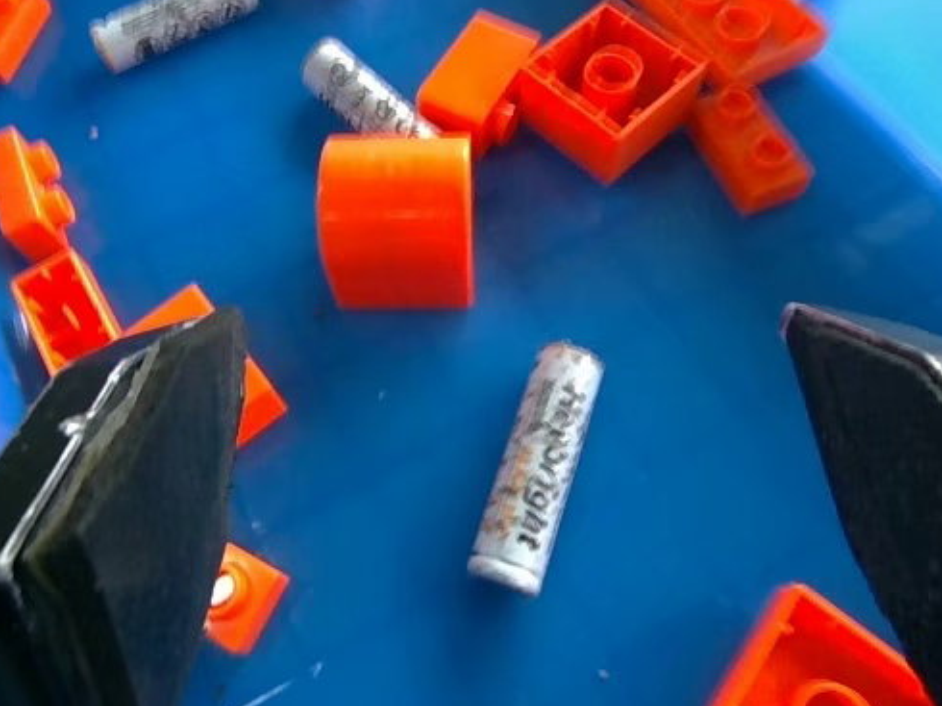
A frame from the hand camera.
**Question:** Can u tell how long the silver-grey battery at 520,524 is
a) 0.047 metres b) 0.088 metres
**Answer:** a)

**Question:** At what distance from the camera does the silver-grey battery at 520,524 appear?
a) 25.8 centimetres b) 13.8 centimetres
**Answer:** b)

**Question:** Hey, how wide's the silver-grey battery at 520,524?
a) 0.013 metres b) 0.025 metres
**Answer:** a)

